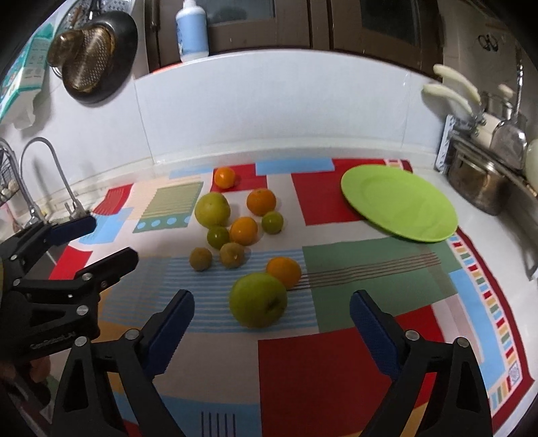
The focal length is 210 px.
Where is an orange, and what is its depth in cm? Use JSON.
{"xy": [284, 271], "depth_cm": 19.3}
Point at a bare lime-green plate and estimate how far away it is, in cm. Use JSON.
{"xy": [399, 203], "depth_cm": 30.3}
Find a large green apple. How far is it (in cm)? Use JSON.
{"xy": [258, 302], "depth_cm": 15.3}
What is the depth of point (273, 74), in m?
0.304
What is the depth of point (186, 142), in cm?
38.1
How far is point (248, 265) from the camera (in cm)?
23.3
